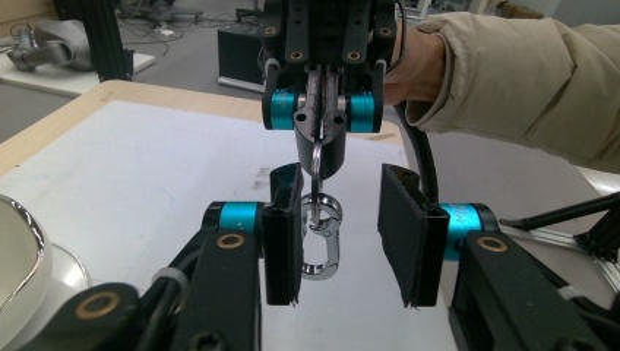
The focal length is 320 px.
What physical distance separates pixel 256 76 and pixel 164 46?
40.67 inches

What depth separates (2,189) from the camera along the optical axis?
0.35m

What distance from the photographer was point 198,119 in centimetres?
52.2

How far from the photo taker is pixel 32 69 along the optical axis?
183.4cm

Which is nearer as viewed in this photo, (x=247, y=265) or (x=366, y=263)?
(x=247, y=265)

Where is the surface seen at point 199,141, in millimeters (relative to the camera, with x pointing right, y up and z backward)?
(-166, 52, -475)

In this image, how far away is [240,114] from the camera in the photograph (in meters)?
0.58

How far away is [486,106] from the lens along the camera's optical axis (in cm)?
25.6

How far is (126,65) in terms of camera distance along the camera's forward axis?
1243 mm

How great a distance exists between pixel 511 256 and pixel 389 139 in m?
0.52

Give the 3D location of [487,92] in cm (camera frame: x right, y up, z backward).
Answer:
(14.0, 6.5, -24.9)

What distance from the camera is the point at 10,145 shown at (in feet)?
1.44

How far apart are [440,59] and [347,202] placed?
21.6 centimetres

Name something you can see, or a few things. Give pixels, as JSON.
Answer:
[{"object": "key ring", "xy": [316, 157]}]

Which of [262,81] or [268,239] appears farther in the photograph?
[262,81]

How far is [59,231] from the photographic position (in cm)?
31.8

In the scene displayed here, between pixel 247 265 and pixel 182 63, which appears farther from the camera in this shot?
pixel 182 63

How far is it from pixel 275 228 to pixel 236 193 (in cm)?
33.1
